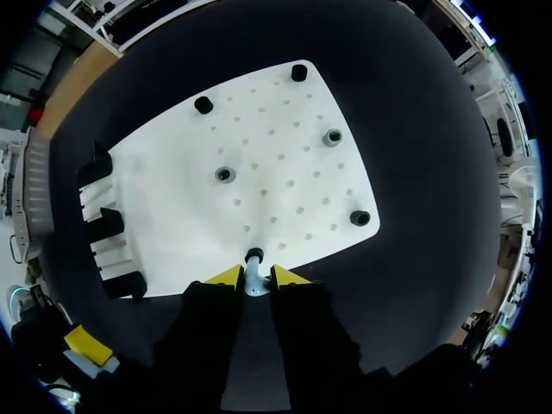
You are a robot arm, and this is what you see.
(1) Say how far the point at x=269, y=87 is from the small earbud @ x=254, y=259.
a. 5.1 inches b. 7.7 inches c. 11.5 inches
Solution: a
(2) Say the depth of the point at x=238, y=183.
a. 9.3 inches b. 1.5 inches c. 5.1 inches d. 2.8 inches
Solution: c
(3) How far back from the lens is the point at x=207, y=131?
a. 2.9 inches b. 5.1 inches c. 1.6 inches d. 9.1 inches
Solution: b
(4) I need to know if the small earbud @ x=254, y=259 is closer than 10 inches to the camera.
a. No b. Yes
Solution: b
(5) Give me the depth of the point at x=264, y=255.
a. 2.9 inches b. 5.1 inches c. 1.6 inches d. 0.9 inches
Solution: b
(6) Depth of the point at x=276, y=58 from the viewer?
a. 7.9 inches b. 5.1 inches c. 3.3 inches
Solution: b
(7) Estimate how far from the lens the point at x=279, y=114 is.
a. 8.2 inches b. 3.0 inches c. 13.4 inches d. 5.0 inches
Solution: d
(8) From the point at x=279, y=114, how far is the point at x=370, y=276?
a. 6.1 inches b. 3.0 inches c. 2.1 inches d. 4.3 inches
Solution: a
